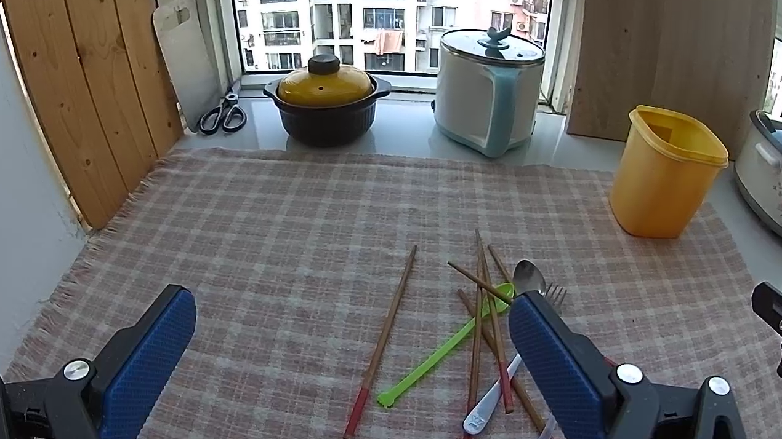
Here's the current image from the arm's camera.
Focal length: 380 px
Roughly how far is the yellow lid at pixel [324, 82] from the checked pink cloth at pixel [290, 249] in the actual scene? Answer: 258 millimetres
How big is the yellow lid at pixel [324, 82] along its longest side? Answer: 137 millimetres
